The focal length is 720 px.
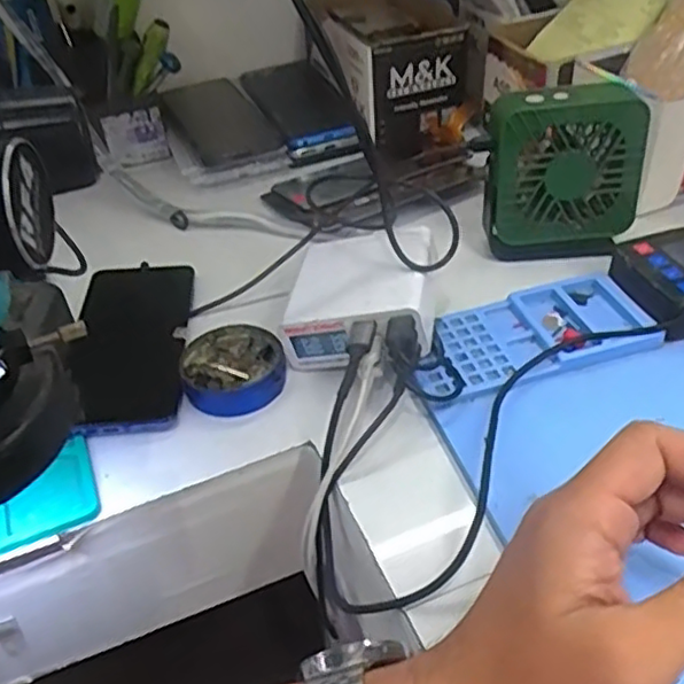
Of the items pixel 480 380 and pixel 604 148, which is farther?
pixel 604 148

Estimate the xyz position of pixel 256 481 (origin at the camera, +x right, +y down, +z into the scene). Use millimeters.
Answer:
(-47, 78, 400)

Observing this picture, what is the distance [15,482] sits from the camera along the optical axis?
0.26 meters

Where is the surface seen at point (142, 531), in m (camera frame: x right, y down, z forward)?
(-0.107, 0.102, 0.386)

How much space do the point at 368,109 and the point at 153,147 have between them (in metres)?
0.20

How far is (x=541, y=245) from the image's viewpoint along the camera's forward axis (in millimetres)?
514

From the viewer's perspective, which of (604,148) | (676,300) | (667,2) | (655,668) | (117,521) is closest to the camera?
(655,668)

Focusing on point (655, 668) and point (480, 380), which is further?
point (480, 380)

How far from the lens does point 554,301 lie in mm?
462

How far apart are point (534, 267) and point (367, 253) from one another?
156 millimetres

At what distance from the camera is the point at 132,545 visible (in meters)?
0.39

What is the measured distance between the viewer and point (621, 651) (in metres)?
0.21

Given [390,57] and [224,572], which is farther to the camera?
[390,57]

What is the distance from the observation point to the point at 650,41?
0.56 metres

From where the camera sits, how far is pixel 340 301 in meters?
0.43

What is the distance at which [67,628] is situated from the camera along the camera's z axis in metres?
0.41

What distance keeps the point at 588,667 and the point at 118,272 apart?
0.42 meters

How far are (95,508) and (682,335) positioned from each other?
1.146ft

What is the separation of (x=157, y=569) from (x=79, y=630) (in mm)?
60

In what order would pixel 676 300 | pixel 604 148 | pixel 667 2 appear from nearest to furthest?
pixel 676 300
pixel 604 148
pixel 667 2

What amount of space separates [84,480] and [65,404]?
14.4cm

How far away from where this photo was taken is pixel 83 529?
0.37 meters

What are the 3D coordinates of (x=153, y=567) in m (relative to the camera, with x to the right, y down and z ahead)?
(-0.107, 0.128, 0.408)
